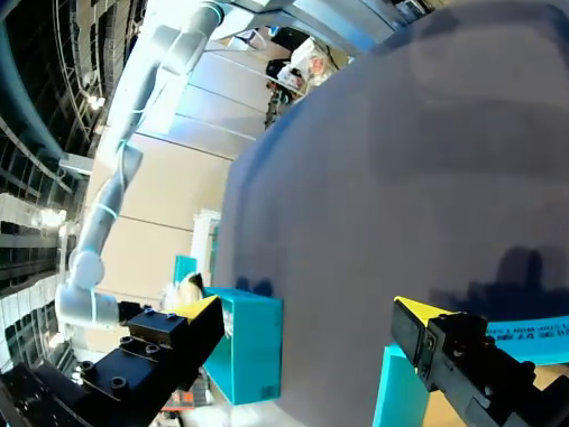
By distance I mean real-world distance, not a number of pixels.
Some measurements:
Distance of point [389, 284] relative to point [339, 139]? Tell me briefly.

Best guess: 35 cm.

How far off is point [443, 148] from whoever took this picture? Tell me briefly.

About 31 cm.

Compute the norm of the vector from point [201, 124] to point [443, 148]. Tell me briefly.

Just about 243 cm.

How much larger is the depth of point [213, 398] than that of point [389, 284]? Tell me briefly.

Around 285 cm, I think.

